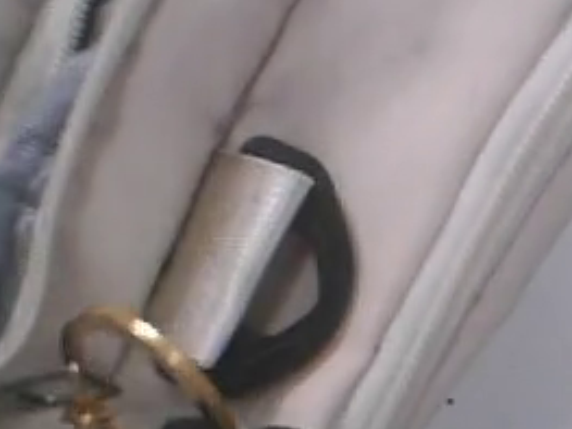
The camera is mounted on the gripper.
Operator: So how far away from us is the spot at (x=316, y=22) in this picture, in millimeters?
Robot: I'd say 188 millimeters.
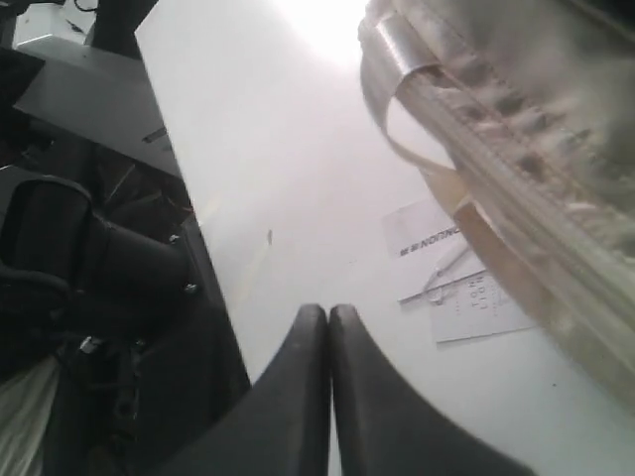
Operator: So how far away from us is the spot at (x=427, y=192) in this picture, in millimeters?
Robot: I'd say 334 millimeters.
